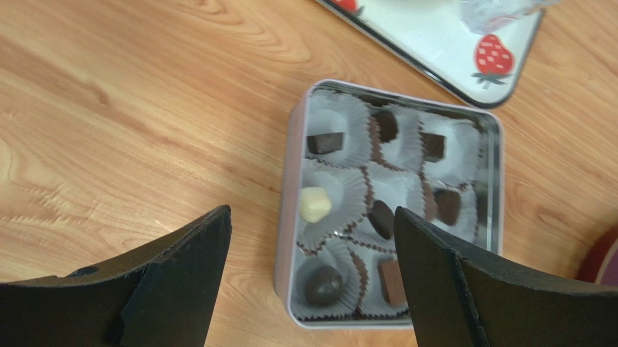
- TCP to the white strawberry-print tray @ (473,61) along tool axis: 23.4 cm
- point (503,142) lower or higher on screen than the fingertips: Higher
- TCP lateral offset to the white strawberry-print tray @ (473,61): Right: 17.3 cm
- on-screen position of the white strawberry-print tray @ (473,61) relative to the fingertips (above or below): Above
